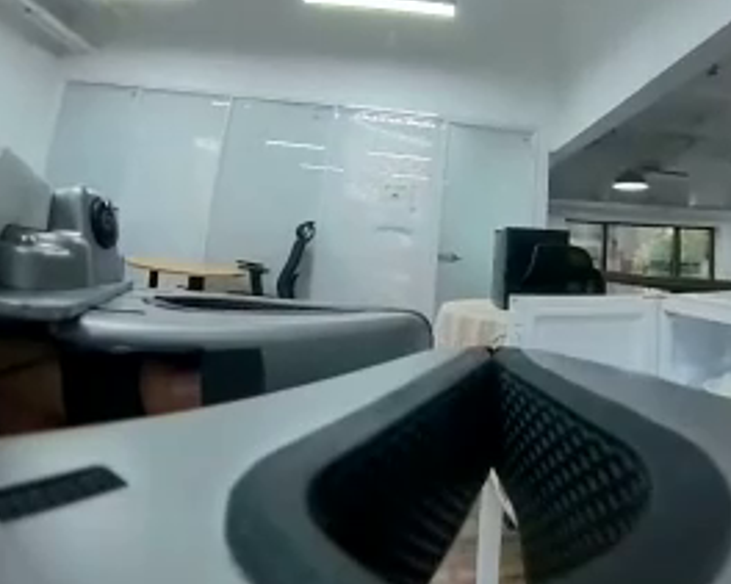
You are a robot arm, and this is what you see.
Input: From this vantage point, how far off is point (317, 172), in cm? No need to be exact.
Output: It's 399 cm away.
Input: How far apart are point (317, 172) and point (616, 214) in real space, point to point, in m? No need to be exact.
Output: About 4.24 m.
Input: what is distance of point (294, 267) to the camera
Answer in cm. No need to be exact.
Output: It's 392 cm away.
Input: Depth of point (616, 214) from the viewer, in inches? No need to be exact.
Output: About 206 in.
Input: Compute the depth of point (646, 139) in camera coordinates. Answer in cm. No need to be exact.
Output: That's 465 cm.
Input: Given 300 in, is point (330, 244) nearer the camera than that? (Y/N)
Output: Y.
